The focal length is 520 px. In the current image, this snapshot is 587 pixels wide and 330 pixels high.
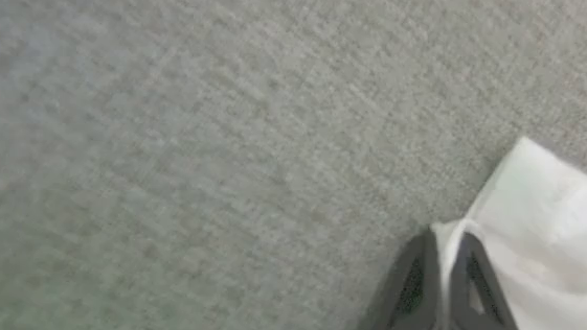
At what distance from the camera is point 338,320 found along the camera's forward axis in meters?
0.08

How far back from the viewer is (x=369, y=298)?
8.2 centimetres

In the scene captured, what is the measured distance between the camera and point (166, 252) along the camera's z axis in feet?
0.26

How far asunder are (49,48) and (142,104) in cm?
1.4

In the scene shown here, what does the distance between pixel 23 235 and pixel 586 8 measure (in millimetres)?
108

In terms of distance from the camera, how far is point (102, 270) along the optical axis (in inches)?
3.10

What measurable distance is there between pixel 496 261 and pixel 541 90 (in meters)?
0.04

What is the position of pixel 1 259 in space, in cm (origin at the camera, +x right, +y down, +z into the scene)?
(-3.8, 1.3, 7.8)

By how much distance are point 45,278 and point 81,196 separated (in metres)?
0.01

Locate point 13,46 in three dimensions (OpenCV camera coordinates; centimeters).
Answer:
(-3.7, -1.6, 8.2)

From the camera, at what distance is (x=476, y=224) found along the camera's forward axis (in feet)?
0.30

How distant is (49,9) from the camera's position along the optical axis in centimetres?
8.4

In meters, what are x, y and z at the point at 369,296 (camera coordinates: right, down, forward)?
(0.012, 0.021, 0.082)

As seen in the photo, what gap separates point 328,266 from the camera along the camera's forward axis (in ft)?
0.27

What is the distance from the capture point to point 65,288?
0.08 meters

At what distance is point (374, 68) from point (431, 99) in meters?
0.01

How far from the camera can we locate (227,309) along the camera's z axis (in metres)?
0.08

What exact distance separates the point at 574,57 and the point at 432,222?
0.154 feet
